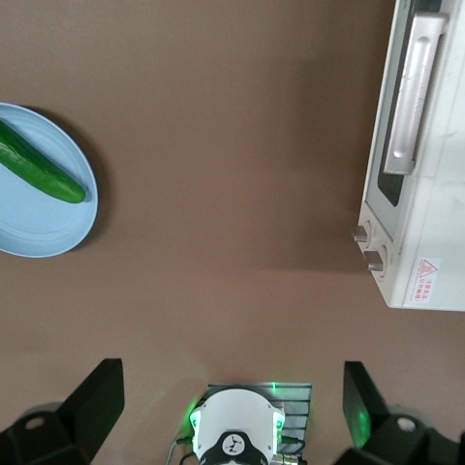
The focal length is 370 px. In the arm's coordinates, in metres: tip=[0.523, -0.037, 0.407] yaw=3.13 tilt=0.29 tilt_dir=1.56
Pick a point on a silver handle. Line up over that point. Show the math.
Silver handle: pixel (426, 29)
Spot straight below the gripper: (256, 153)
Error right in the picture ≈ 0.145 m
Error up in the picture ≈ 0.139 m
Picture right, in the arm's axes = (cos(yaw), sin(yaw)) = (cos(3.13), sin(3.13)) = (-1.000, 0.012)
Picture up, in the arm's axes = (-sin(yaw), cos(yaw)) = (-0.012, -1.000)
Move = error right · picture right + error up · picture up = 0.145 · (-1.000, 0.012) + 0.139 · (-0.012, -1.000) = (-0.147, -0.137) m
New position = tip + move = (0.523, -0.037) + (-0.147, -0.137) = (0.376, -0.174) m
Distance to move = √((-0.147)² + (-0.137)²) = 0.201 m
Lined up already (within 0.02 m)? 0.201 ≥ 0.02, so no
